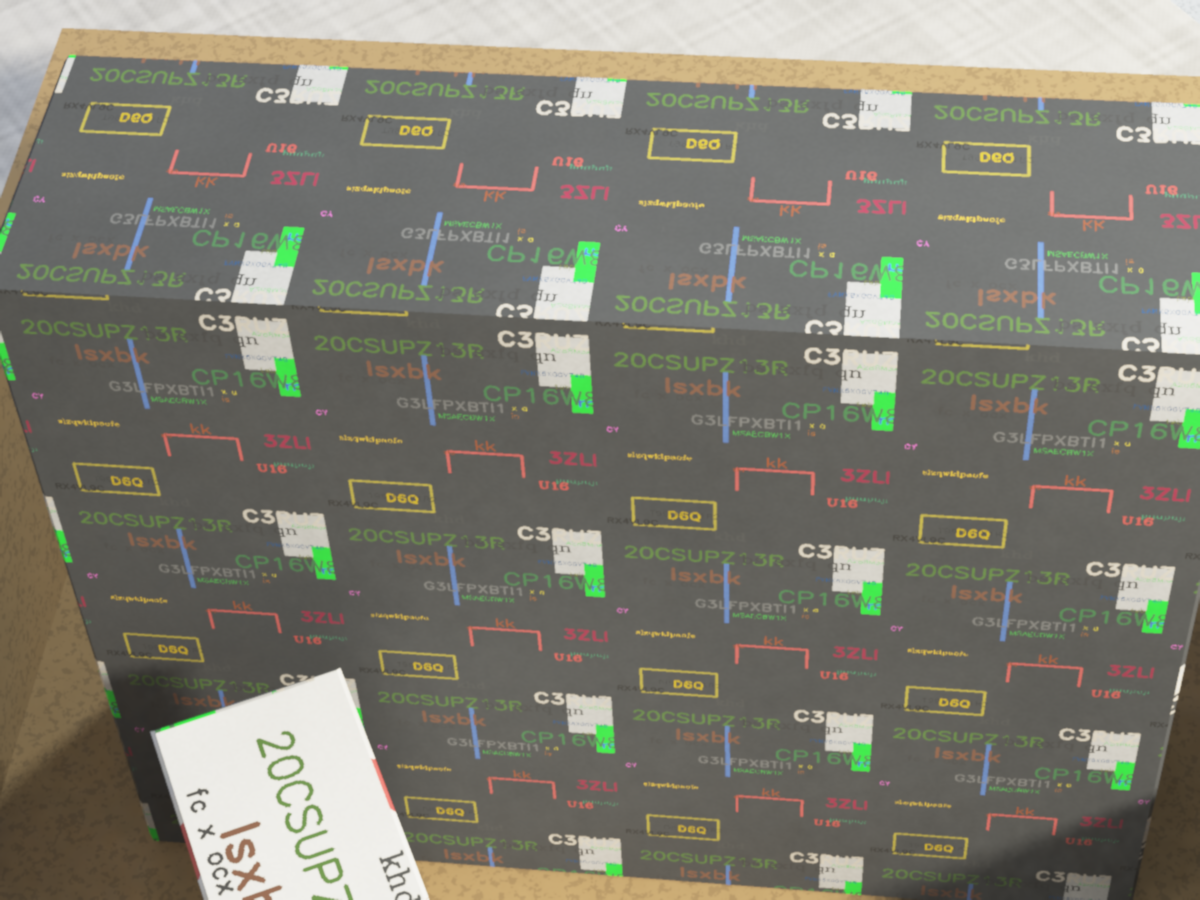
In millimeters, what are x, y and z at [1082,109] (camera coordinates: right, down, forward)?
(84, -59, 443)

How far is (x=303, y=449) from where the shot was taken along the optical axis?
0.447 metres

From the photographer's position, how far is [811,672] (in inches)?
18.86

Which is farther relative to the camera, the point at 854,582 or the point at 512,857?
the point at 512,857

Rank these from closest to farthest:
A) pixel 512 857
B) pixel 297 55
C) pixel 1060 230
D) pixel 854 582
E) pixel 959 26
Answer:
pixel 1060 230
pixel 854 582
pixel 512 857
pixel 297 55
pixel 959 26

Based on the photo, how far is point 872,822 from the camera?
515mm

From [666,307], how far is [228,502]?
0.313 ft

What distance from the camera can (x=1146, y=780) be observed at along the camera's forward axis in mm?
493

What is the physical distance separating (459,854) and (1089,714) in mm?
141

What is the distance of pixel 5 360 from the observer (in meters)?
0.438

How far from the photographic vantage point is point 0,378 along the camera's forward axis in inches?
21.54

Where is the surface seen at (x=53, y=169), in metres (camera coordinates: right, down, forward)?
(-0.095, -0.049, 0.444)

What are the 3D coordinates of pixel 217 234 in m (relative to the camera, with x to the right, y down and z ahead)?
(-0.064, -0.036, 0.431)

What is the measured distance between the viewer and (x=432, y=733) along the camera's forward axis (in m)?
0.509

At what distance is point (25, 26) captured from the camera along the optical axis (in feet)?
2.396

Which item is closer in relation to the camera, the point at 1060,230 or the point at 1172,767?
the point at 1060,230

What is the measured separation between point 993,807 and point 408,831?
122mm

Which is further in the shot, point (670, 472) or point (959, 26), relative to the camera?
point (959, 26)

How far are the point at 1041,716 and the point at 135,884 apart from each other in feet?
0.652

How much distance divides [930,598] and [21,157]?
0.818ft

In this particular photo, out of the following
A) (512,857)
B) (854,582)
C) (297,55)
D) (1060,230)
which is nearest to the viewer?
(1060,230)

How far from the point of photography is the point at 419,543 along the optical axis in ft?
1.520

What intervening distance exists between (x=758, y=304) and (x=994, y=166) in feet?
0.170
